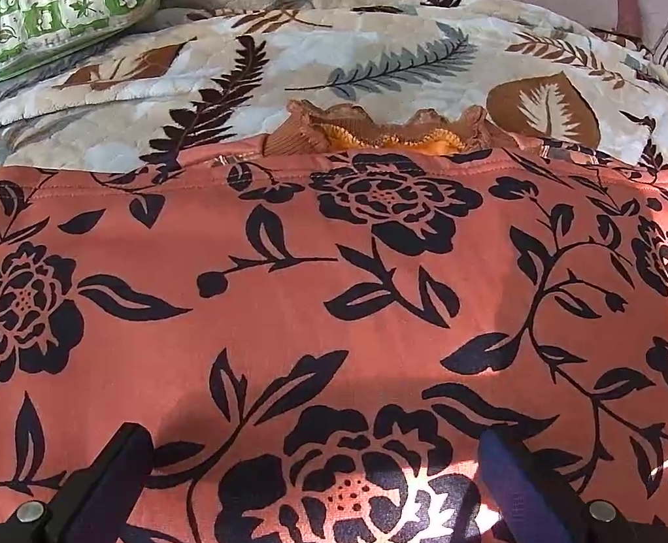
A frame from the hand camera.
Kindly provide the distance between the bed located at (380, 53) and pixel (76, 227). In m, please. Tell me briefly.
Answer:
~0.30 metres
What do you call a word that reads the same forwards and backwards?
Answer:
A palindrome
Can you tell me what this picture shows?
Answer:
My two dark gripper fingers are over a reddish-orange cloth with a dark floral print, lying on a pale leaf-patterned quilt with a ruffled orange-brown fabric peeking out behind it.
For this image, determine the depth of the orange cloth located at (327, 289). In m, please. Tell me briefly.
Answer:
Maybe 0.14 metres.
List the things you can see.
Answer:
Floral cloth, leaf-patterned quilt, ruffled orange-brown fabric, green and white patterned fabric, gripper fingers
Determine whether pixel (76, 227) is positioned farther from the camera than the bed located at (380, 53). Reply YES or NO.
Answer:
NO
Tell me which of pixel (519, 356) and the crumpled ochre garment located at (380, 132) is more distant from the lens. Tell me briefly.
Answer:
Farther: the crumpled ochre garment located at (380, 132)
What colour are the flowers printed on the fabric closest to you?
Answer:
The printed flowers are black.
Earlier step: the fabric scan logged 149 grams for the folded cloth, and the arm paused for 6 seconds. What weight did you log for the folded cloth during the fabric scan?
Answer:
I logged 149 grams for the folded cloth.
